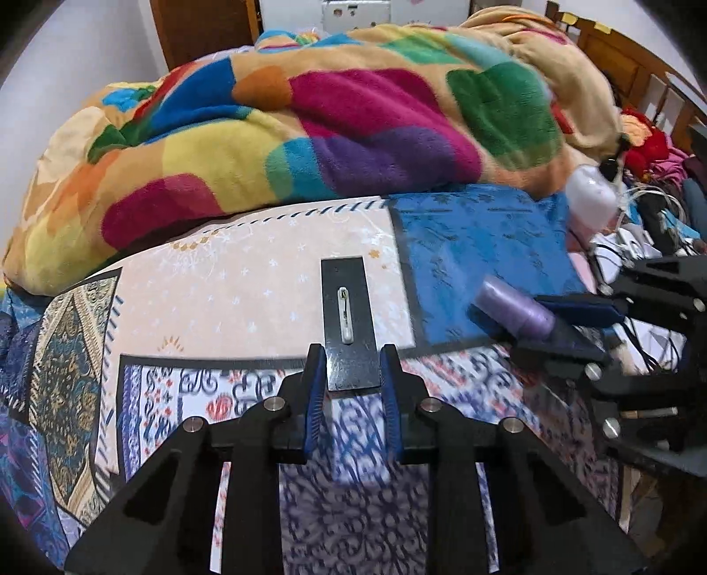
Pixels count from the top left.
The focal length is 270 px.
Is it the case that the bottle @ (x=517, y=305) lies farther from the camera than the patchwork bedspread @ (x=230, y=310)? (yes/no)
No

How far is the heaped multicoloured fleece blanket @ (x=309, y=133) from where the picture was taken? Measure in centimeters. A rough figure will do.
Approximately 21 cm

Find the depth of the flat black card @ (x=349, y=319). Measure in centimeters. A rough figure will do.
Approximately 14 cm

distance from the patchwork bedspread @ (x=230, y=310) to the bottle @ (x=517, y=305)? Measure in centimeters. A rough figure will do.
Approximately 16 cm

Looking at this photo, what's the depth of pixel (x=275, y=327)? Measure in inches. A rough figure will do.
Approximately 6 in

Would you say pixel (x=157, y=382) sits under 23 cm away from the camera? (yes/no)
Yes

